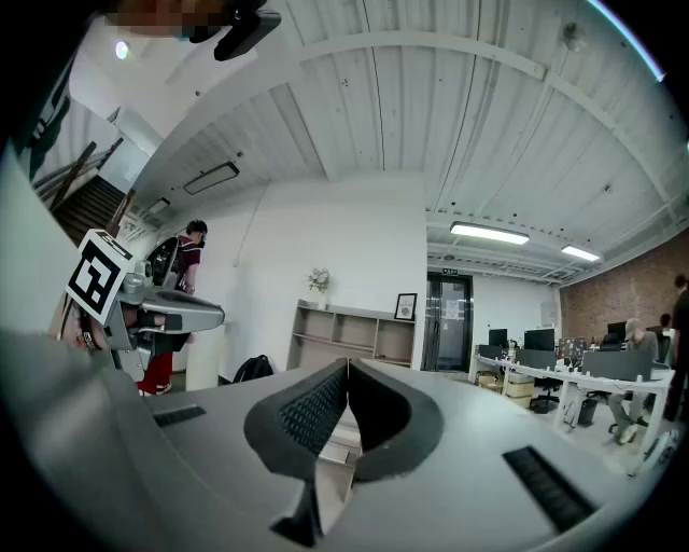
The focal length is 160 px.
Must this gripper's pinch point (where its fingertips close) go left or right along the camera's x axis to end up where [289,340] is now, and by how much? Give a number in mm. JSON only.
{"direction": "left", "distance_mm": 518}

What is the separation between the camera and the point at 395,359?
3.541 feet

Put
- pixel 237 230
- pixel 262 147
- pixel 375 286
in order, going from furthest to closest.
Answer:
pixel 237 230 → pixel 262 147 → pixel 375 286

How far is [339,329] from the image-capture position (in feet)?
4.111

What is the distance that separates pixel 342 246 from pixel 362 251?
189 millimetres

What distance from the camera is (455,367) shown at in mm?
3276

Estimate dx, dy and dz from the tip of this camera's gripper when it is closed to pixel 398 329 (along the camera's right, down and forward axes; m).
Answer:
(0.376, 0.341, 1.063)

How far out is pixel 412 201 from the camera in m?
1.484

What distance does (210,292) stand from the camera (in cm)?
163.1

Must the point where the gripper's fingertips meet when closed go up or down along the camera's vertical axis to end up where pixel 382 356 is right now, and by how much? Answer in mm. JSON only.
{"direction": "down", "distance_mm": 535}

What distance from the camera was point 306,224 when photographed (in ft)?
5.316

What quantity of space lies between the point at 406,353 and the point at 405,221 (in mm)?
1134

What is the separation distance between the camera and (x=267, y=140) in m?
1.397

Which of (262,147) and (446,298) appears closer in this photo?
(262,147)

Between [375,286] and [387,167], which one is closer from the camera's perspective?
[375,286]

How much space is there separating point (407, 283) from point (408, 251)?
0.912ft

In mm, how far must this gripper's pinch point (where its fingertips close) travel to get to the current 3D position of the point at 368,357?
1183

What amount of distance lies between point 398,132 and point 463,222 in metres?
1.283

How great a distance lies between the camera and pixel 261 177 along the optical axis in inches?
76.28

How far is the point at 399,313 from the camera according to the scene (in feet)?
3.833

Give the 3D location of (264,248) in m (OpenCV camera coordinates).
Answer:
(-0.937, -0.314, 1.639)

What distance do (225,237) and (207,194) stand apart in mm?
1360

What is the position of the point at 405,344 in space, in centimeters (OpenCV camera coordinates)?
(41.2, 50.2, 112.9)

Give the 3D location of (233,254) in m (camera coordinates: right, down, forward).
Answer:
(-1.423, -0.271, 1.717)

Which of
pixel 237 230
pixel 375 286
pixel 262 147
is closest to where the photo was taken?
pixel 375 286

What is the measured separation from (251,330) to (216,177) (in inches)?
73.10
